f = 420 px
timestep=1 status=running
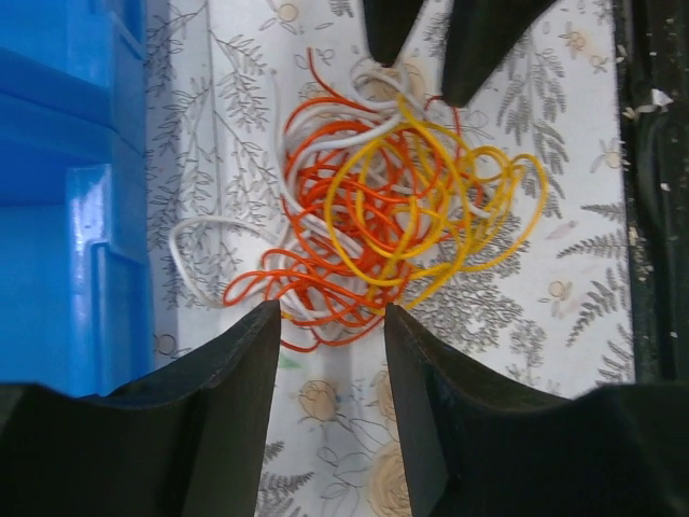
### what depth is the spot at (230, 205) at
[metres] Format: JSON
{"estimate_m": 0.195}

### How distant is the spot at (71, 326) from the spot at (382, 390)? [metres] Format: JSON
{"estimate_m": 0.128}

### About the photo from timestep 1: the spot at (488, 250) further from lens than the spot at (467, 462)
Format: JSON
{"estimate": true}

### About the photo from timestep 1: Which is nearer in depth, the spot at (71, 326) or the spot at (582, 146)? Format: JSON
{"estimate": "spot at (71, 326)"}

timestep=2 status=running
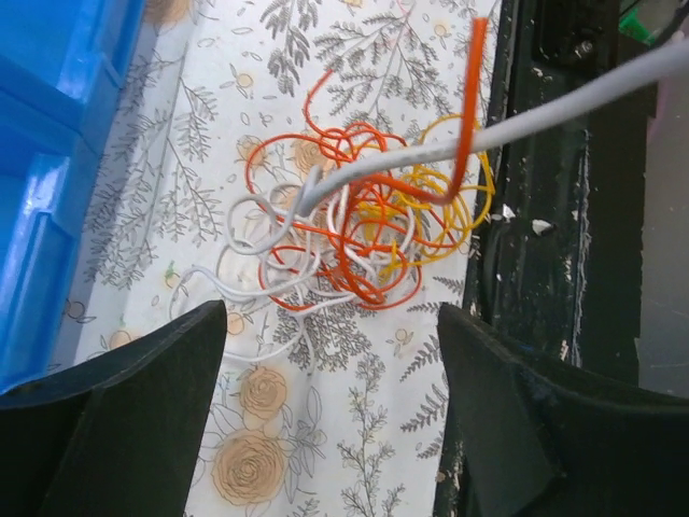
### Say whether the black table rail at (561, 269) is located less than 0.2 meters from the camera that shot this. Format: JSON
{"estimate": false}

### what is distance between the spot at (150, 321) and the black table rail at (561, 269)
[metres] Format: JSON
{"estimate_m": 0.273}

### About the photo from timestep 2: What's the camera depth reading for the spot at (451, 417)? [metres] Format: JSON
{"estimate_m": 0.275}

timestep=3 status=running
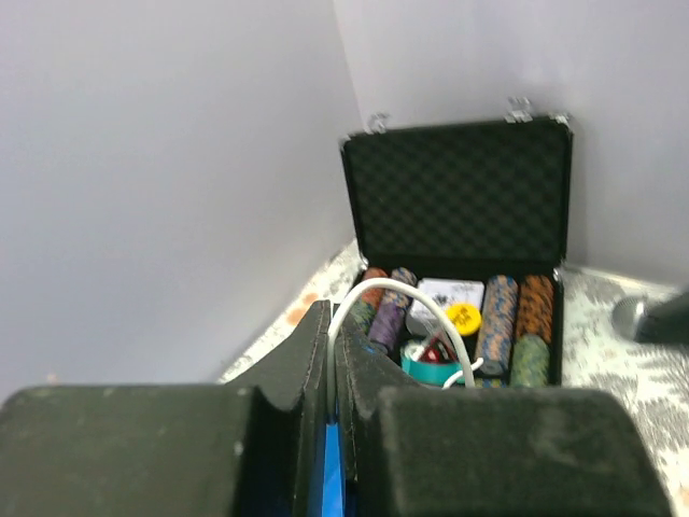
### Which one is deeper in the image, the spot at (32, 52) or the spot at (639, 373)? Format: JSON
{"estimate": "spot at (639, 373)"}

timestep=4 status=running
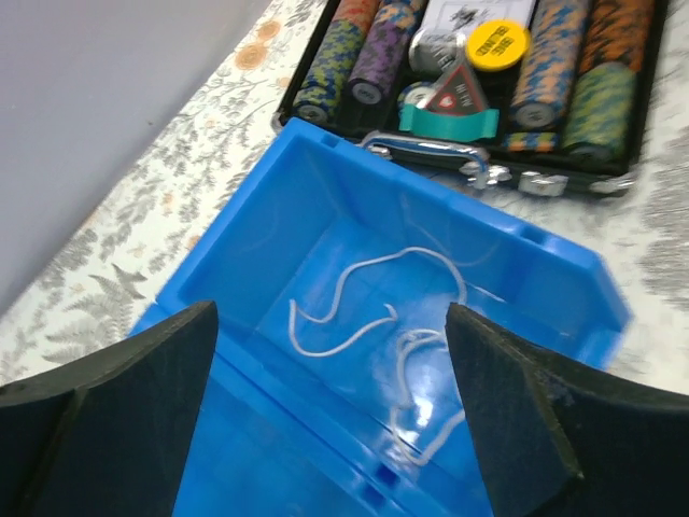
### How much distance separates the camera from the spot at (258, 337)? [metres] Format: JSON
{"estimate_m": 0.334}

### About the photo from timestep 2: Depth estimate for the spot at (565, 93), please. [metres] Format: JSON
{"estimate_m": 0.323}

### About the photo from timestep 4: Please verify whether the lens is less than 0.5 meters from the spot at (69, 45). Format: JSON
{"estimate": true}

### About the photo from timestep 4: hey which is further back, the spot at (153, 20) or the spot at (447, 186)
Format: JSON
{"estimate": "spot at (153, 20)"}

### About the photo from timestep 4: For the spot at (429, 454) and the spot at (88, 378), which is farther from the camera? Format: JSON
{"estimate": "spot at (429, 454)"}

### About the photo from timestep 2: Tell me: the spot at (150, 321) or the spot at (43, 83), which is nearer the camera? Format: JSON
{"estimate": "spot at (43, 83)"}

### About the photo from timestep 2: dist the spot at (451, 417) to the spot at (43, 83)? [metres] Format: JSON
{"estimate_m": 0.282}

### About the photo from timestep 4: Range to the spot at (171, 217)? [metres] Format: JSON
{"estimate_m": 0.430}

